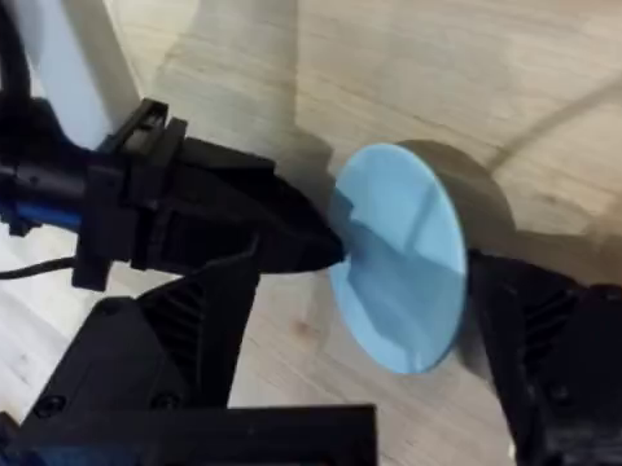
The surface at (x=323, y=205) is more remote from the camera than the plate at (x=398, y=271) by 5.4 centimeters.
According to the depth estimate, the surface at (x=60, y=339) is 48.6 centimeters from the camera.
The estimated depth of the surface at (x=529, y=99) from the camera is 21.2 centimeters.
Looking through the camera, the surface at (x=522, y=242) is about 22.4 centimeters away.
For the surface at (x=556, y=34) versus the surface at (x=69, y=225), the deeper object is the surface at (x=69, y=225).
